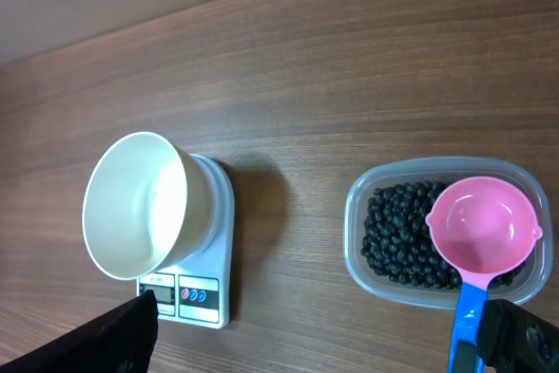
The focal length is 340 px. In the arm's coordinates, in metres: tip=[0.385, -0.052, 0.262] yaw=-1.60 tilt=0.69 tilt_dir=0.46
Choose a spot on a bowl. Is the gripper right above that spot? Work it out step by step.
Bowl: pixel (447, 169)
Where the gripper would land: (415, 271)
Gap right in the image ≈ 0.031 m
Gap up in the image ≈ 0.085 m
Image right, in the arm's axes = (cos(yaw), sin(yaw)) = (cos(-1.60), sin(-1.60)) = (-0.029, -1.000)
Image up, in the arm's axes = (-sin(yaw), cos(yaw)) = (1.000, -0.029)
Move = gap right * image right + gap up * image up = 0.031 * (-0.029, -1.000) + 0.085 * (1.000, -0.029) = (0.084, -0.033) m
Target = tip + move = (0.385, -0.052) + (0.084, -0.033) = (0.469, -0.085) m
Distance to move = sqrt(0.084^2 + (-0.033)^2) = 0.090 m
Lined up (within 0.02 m)? 0.090 >= 0.02, so no
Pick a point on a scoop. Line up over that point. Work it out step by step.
Scoop: pixel (480, 220)
Where the gripper would land: (415, 271)
Gap right in the image ≈ 0.054 m
Gap up in the image ≈ 0.043 m
Image right, in the arm's axes = (cos(yaw), sin(yaw)) = (cos(-1.60), sin(-1.60)) = (-0.029, -1.000)
Image up, in the arm's axes = (-sin(yaw), cos(yaw)) = (1.000, -0.029)
Move = gap right * image right + gap up * image up = 0.054 * (-0.029, -1.000) + 0.043 * (1.000, -0.029) = (0.041, -0.055) m
Target = tip + move = (0.385, -0.052) + (0.041, -0.055) = (0.426, -0.107) m
Distance to move = sqrt(0.041^2 + (-0.055)^2) = 0.069 m
Lined up before moving (within 0.02 m)? 0.069 >= 0.02, so no
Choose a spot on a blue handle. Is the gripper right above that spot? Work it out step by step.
Blue handle: pixel (466, 365)
Where the gripper would land: (415, 271)
Gap right in the image ≈ 0.038 m
Gap up in the image ≈ -0.065 m
Image right, in the arm's axes = (cos(yaw), sin(yaw)) = (cos(-1.60), sin(-1.60)) = (-0.029, -1.000)
Image up, in the arm's axes = (-sin(yaw), cos(yaw)) = (1.000, -0.029)
Move = gap right * image right + gap up * image up = 0.038 * (-0.029, -1.000) + (-0.065) * (1.000, -0.029) = (-0.066, -0.036) m
Target = tip + move = (0.385, -0.052) + (-0.066, -0.036) = (0.319, -0.088) m
Distance to move = sqrt((-0.066)^2 + (-0.036)^2) = 0.075 m
Lined up (within 0.02 m)? 0.075 >= 0.02, so no
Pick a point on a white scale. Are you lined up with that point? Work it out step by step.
White scale: pixel (190, 285)
Where the gripper would land: (415, 271)
Gap right in the image ≈ -0.284 m
Gap up in the image ≈ -0.030 m
Image right, in the arm's axes = (cos(yaw), sin(yaw)) = (cos(-1.60), sin(-1.60)) = (-0.029, -1.000)
Image up, in the arm's axes = (-sin(yaw), cos(yaw)) = (1.000, -0.029)
Move = gap right * image right + gap up * image up = -0.284 * (-0.029, -1.000) + (-0.030) * (1.000, -0.029) = (-0.022, 0.285) m
Target = tip + move = (0.385, -0.052) + (-0.022, 0.285) = (0.363, 0.233) m
Distance to move = sqrt((-0.022)^2 + 0.285^2) = 0.286 m
Lined up (within 0.02 m)? 0.286 >= 0.02, so no
